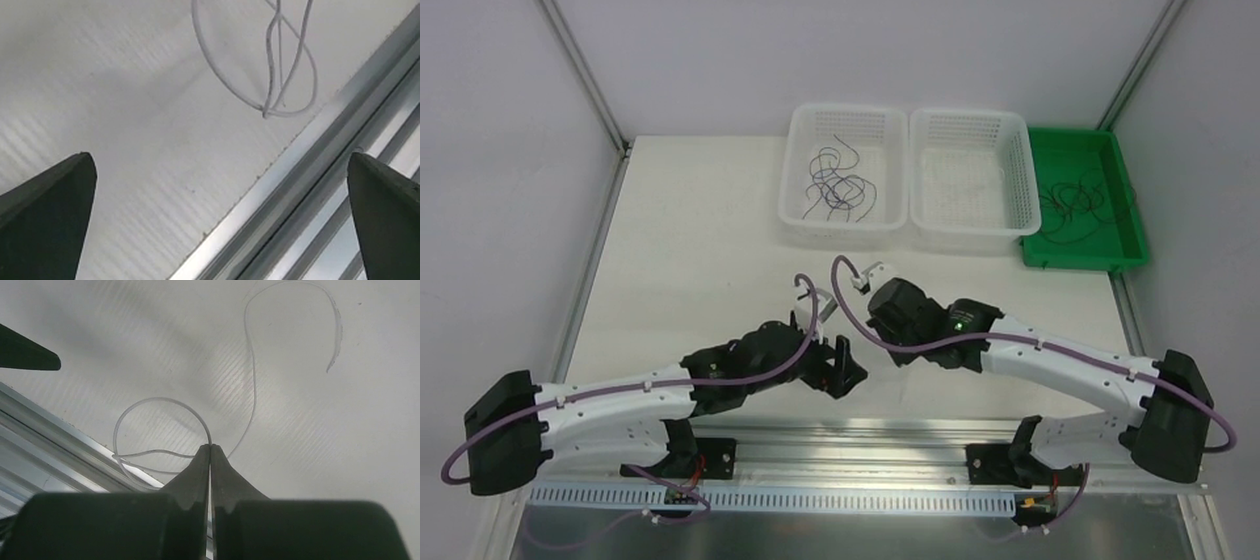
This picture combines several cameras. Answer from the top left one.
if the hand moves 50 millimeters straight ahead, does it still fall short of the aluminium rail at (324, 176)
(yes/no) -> Yes.
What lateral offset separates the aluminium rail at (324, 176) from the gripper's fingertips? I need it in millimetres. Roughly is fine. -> right 62
